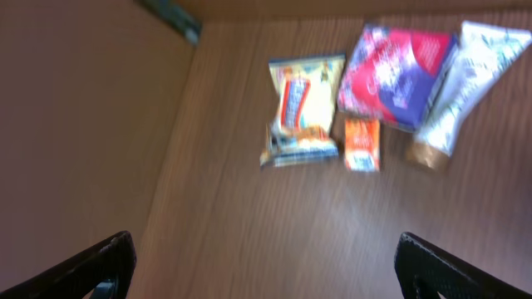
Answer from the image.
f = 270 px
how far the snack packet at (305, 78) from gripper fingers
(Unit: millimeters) 411 mm.
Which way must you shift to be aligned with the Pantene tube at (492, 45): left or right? Right.
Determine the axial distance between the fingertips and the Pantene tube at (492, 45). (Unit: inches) 12.2 in.
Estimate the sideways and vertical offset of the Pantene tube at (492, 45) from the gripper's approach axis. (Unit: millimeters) Right 301 mm, up 49 mm.
